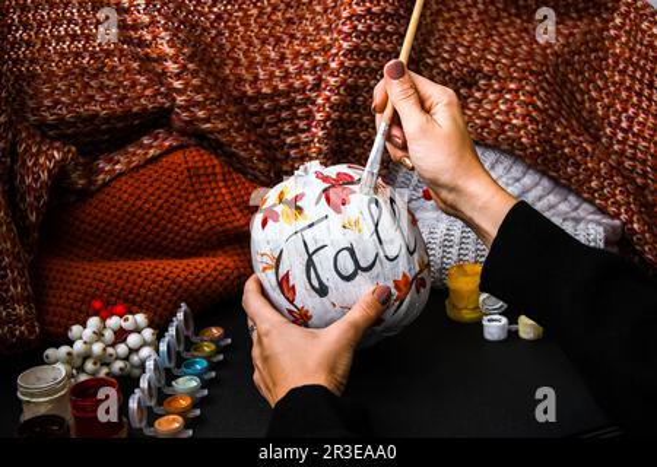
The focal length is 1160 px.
The small paint container at [159, 423] is less than 0.81 meters from camera, true? Yes or no?
no
The white painted pumpkin at [337, 248] is less than 0.5 meters from camera, true? Yes or no?
no
The jar of yellow paint at [463, 292] is less than 3 meters from camera, true? Yes or no?
yes
The surface at [573, 134] is less than 0.76 meters from camera, true? Yes or no?
no
The surface at [62, 76] is less than 0.9 meters from camera, true? Yes or no?
no
The surface at [124, 116] is less than 0.6 meters from camera, true? Yes or no?
no
What's the depth of the surface at [470, 28] in this frame in meters?
approx. 1.36 meters
Please give distance of the white painted pumpkin at [337, 248] from the small paint container at [159, 423]. Give it in meters.
approx. 0.23 meters
